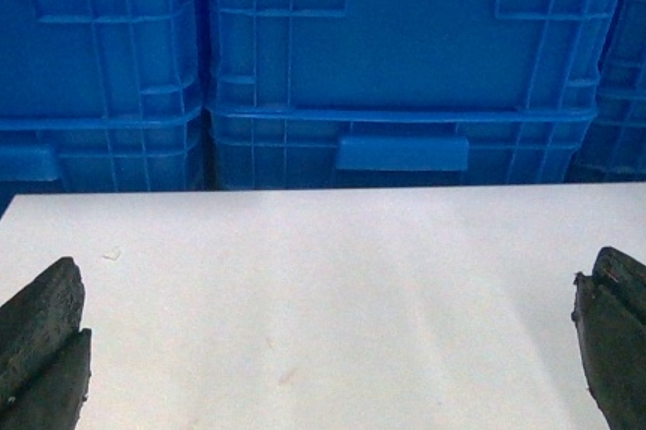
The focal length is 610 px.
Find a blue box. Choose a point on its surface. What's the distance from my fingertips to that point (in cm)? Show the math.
Where the fingertips would meet: pixel (334, 282), depth ≈ 10.0 cm
Blue box: pixel (324, 149), depth ≈ 49.3 cm
Ahead = object depth - fingertip depth = 49.3 - 10.0 = 39.3 cm
Right of the fingertips ≈ 2.6 cm
Down from the fingertips ≈ -2.0 cm
Total distance = sqrt(ahead^2 + right^2 + down^2) = sqrt(39.3^2 + 2.6^2 + (-2.0)^2) = 39.4 cm
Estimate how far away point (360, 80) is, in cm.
46.8
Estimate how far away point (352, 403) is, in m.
0.312
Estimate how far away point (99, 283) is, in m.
0.391
